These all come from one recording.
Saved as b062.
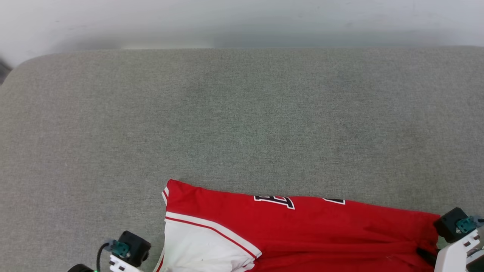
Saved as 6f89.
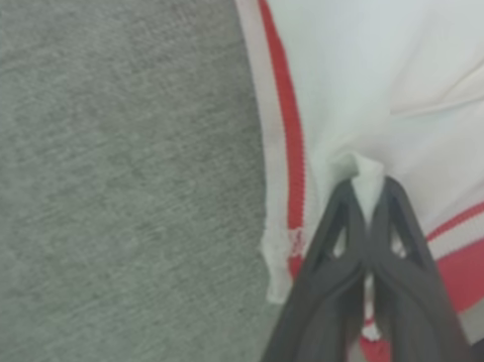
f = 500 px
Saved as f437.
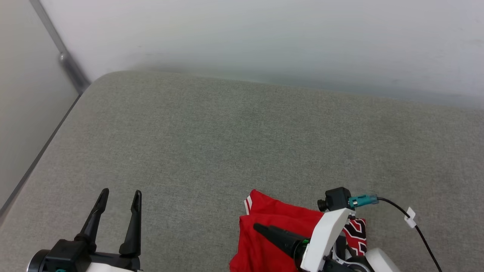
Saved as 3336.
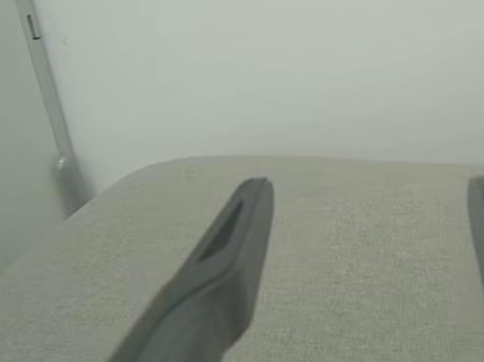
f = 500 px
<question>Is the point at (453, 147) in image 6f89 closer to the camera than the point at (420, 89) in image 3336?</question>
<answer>yes</answer>
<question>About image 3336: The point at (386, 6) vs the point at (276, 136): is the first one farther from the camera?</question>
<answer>no</answer>
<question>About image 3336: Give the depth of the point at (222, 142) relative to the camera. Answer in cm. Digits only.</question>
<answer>83.1</answer>
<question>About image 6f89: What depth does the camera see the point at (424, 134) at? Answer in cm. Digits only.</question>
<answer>11.0</answer>
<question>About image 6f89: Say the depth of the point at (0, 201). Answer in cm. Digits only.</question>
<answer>11.9</answer>
